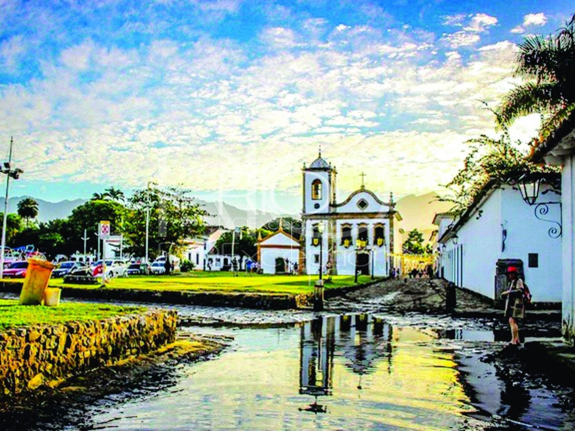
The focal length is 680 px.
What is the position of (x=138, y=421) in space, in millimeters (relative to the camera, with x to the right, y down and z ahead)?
(-1411, 1954, 6409)

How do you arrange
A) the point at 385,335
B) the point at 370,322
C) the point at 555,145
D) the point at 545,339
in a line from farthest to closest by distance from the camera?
the point at 370,322, the point at 385,335, the point at 545,339, the point at 555,145

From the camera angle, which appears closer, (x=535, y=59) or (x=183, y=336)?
(x=183, y=336)

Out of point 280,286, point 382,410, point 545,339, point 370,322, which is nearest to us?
point 382,410

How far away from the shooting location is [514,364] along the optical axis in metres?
10.2

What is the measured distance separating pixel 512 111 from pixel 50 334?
61.1 feet

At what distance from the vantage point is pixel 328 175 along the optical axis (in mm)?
77846

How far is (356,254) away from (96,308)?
173 feet

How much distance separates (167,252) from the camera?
194 ft

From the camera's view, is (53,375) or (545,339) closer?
(53,375)

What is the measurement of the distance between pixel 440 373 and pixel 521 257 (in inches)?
474

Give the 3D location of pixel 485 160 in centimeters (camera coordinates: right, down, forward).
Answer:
(935, -260, 3216)

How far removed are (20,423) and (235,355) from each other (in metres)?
5.24

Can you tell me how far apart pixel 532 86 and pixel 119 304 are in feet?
51.4

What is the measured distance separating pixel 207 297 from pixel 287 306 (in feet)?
11.0

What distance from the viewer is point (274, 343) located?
12.8 meters

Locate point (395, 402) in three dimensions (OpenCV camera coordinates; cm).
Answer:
(115, 201, 729)

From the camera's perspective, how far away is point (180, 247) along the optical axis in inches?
2346

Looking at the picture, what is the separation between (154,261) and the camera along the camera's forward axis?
6609cm

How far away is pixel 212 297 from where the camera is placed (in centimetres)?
2442

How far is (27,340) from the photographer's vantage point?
7462 millimetres

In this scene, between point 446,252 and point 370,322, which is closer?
point 370,322

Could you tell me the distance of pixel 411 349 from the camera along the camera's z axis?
38.8ft
